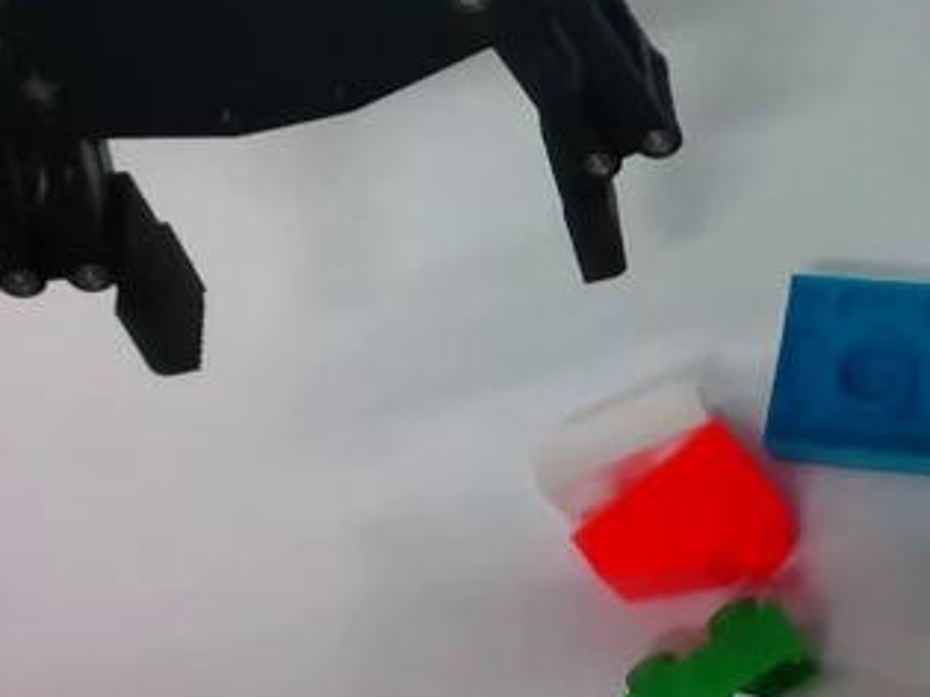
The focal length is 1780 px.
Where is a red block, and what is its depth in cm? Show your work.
Location: (701, 521)
Edges: (618, 595), (766, 477)
Apparent span = √((766 - 618)² + (595 - 477)²) = 189 px
Physical span ≈ 3.1 cm
Depth = focal length × physical span / apparent span = 1780 × 3.1 / 189 = 29.2 cm
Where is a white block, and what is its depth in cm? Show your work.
Location: (618, 438)
Edges: (544, 492), (690, 382)
Apparent span = √((690 - 544)² + (492 - 382)²) = 183 px
Physical span ≈ 3.1 cm
Depth = focal length × physical span / apparent span = 1780 × 3.1 / 183 = 30.2 cm
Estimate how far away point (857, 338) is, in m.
0.302
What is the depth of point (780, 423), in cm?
29.9
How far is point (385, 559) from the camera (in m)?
0.315
